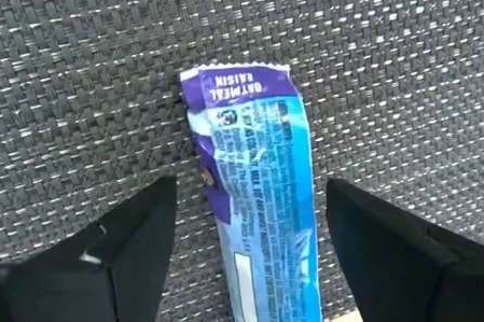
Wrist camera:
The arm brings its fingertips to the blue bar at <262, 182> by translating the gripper 0.1cm right, 1.1cm up and 1.4cm back.
